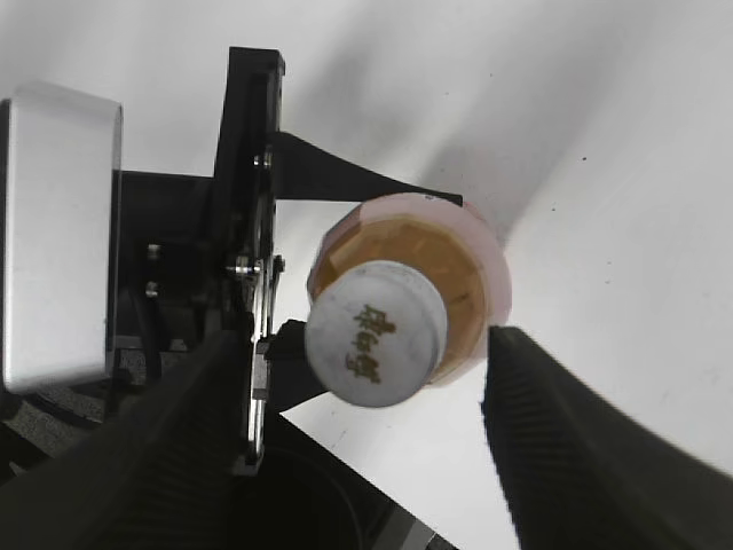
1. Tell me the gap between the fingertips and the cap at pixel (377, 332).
0.009 meters
